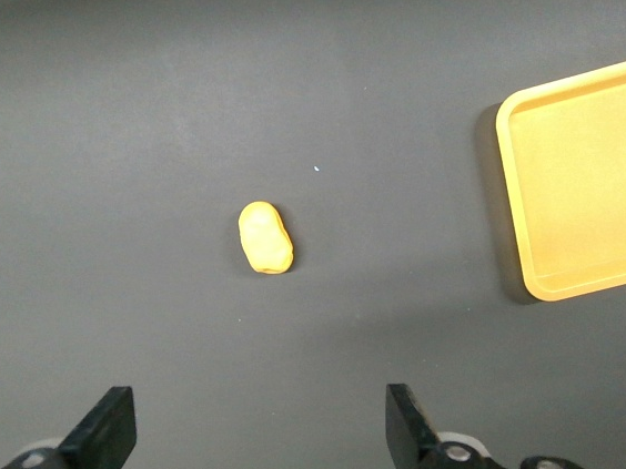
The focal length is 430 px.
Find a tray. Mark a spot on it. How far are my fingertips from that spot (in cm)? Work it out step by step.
Where the fingertips would meet: pixel (261, 413), depth ≈ 16.4 cm
Tray: pixel (569, 130), depth ≈ 52.6 cm
Ahead = object depth − fingertip depth = 52.6 − 16.4 = 36.2 cm
Right of the fingertips ≈ 35.7 cm
Down from the fingertips ≈ -21.1 cm
Straight-line distance = √(ahead² + right² + down²) = √(36.2² + 35.7² + (-21.1)²) = 55.0 cm
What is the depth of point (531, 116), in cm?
52.5
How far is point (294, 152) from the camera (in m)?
0.543
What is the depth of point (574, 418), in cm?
59.1
